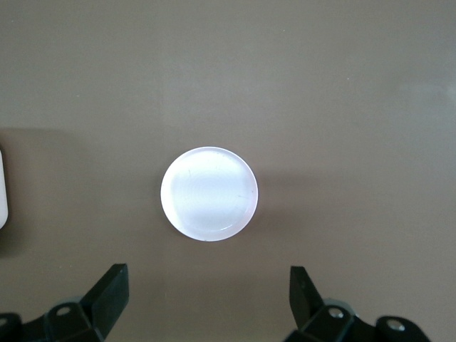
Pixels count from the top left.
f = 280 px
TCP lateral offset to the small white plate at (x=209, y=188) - left by 25 mm
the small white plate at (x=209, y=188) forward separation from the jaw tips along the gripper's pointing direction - 379 mm
